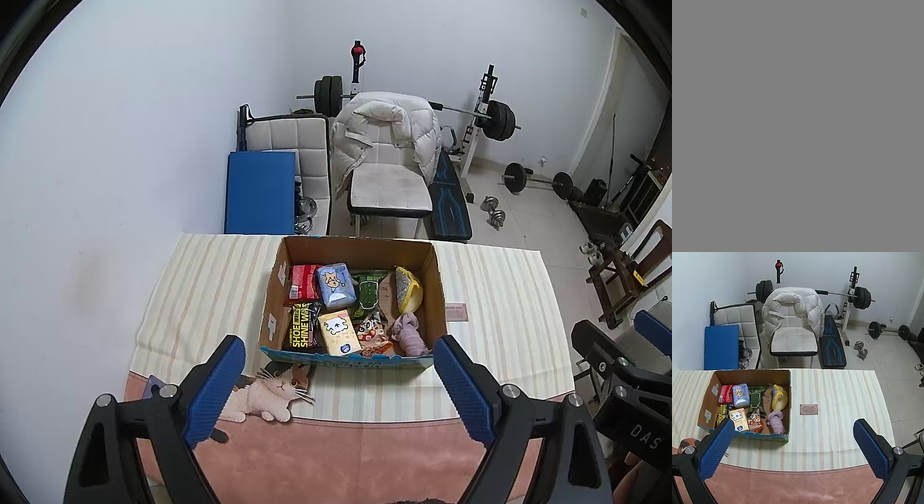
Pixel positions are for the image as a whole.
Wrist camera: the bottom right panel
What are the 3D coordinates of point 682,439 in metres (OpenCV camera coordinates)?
(-0.513, 0.278, 0.440)

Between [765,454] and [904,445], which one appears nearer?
[765,454]

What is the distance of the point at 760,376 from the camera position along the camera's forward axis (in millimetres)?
576

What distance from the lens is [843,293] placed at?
184.3 cm

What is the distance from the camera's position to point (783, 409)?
560 millimetres

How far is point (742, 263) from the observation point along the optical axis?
4.274ft

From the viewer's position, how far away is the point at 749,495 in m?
0.354

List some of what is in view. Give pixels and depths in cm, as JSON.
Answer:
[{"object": "barbell rack", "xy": [853, 297], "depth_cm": 159.5}]

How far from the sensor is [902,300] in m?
1.757

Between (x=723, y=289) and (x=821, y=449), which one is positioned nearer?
(x=821, y=449)

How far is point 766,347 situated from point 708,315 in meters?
0.899

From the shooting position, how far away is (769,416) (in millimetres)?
507

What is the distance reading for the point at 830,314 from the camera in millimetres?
2087

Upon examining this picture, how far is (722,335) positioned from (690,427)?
29.70 inches

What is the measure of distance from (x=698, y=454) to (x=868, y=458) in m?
0.112

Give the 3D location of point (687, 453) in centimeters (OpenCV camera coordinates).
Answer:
(-6.6, 4.6, 5.8)

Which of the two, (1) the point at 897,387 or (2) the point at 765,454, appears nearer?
(2) the point at 765,454

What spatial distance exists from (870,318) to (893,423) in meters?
1.831
